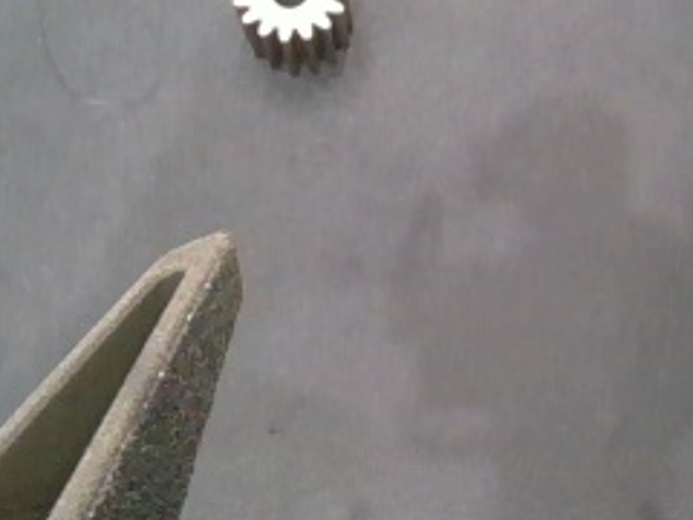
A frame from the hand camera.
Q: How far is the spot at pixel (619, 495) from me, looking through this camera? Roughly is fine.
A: roughly 32cm
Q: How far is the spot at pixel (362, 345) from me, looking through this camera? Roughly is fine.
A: roughly 35cm
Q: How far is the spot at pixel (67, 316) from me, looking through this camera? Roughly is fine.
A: roughly 36cm
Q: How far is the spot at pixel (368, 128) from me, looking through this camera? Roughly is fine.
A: roughly 37cm
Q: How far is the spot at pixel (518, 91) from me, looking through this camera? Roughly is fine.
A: roughly 37cm
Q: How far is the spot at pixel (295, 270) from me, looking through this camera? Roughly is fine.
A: roughly 36cm
